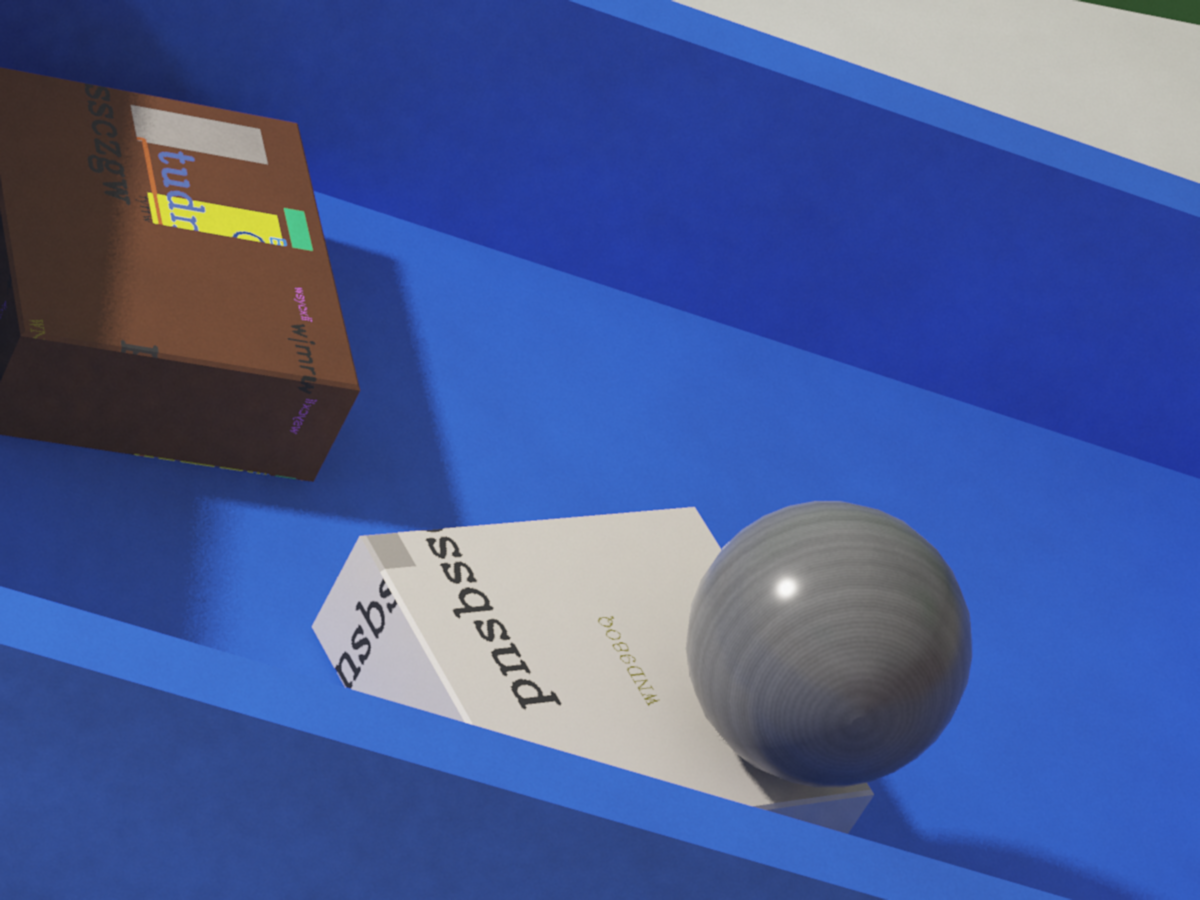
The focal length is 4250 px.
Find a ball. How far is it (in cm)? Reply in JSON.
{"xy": [829, 644], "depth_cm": 81.4}
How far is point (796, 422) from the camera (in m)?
0.987
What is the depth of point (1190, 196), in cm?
98.8
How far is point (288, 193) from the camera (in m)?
0.922
